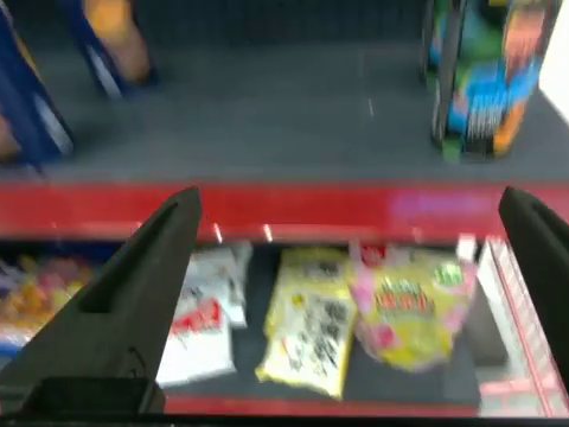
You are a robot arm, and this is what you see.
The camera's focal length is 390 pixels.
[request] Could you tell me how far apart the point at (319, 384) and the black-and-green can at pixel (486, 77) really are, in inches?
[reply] 19.9
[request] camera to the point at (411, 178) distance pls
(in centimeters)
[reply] 27.3
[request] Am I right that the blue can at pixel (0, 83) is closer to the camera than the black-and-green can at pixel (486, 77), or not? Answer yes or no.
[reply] No.
